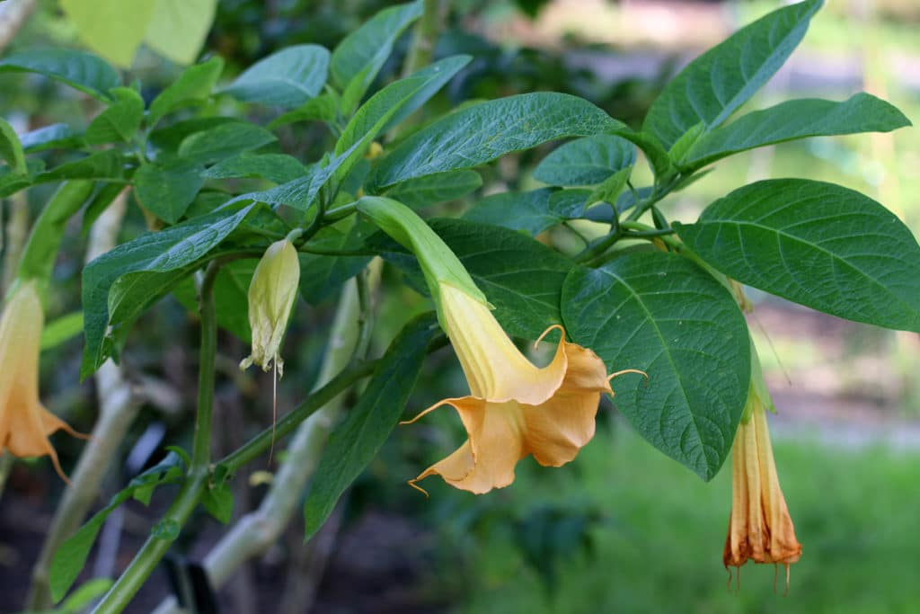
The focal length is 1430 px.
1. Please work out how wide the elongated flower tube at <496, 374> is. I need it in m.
I'd estimate 0.110 meters.
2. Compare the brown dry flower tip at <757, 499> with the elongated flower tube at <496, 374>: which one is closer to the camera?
Should be the elongated flower tube.
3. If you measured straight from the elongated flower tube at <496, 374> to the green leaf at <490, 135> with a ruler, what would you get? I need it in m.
0.149 meters or so.
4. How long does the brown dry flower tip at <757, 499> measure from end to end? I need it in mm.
Approximately 152 millimeters.
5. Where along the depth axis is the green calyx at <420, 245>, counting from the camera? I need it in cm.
Somewhere near 91.0 centimeters.
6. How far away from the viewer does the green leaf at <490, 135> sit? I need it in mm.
Close to 884 millimeters.
